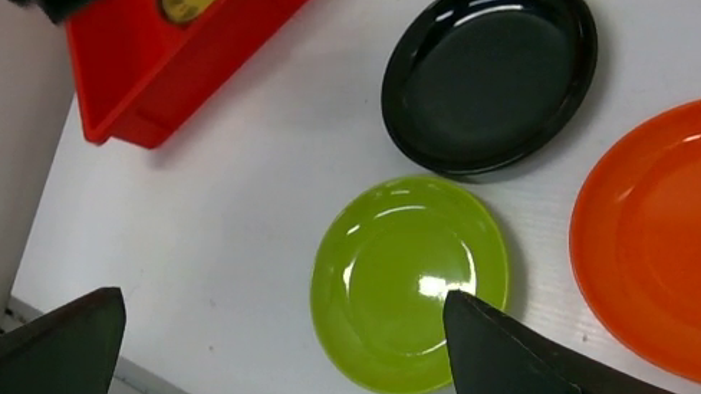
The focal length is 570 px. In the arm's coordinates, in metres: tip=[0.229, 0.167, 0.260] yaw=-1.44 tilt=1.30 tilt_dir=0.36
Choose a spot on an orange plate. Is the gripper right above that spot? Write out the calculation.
Orange plate: at (661, 212)
Spot straight below the gripper: (554, 377)
Gap right in the picture: about 0.071 m
Gap up in the picture: about 0.085 m
Picture right, in the arm's axes = (cos(yaw), sin(yaw)) = (cos(-1.44), sin(-1.44)) = (0.130, -0.991)
Picture up, in the arm's axes = (-sin(yaw), cos(yaw)) = (0.991, 0.130)
Move = gap right * picture right + gap up * picture up = 0.071 * (0.130, -0.991) + 0.085 * (0.991, 0.130) = (0.093, -0.059) m
Goal = tip + move = (0.229, 0.167) + (0.093, -0.059) = (0.322, 0.108) m
Length of the move = sqrt(0.093^2 + (-0.059)^2) = 0.110 m
Lined up (within 0.02 m)? 0.110 >= 0.02, so no
